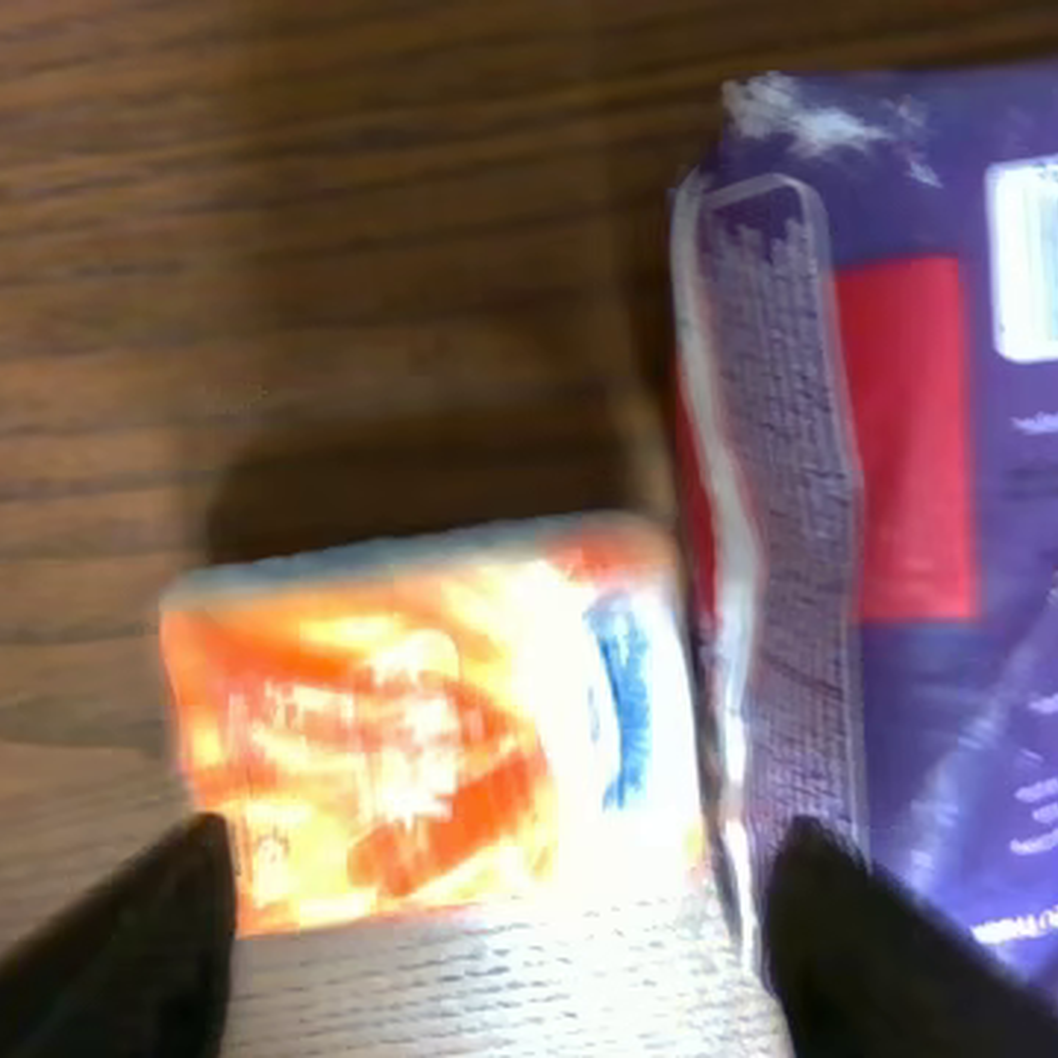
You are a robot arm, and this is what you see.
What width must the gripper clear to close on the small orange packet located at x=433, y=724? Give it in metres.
Somewhere near 0.071 metres.
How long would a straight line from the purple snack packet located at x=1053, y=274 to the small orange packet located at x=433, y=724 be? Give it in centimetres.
Just about 8.8 centimetres.
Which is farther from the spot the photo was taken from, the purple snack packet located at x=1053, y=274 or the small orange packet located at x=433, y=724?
That would be the small orange packet.
